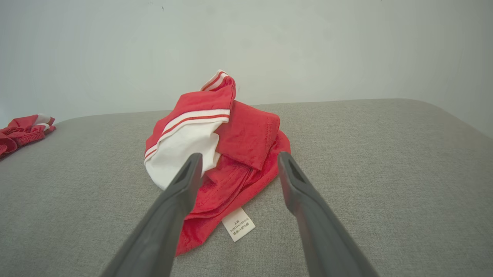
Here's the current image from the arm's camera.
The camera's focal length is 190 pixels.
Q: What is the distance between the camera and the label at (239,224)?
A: approx. 19cm
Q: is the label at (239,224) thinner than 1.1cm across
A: no
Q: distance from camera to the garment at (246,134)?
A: approx. 22cm
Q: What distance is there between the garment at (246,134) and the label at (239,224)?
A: approx. 10cm
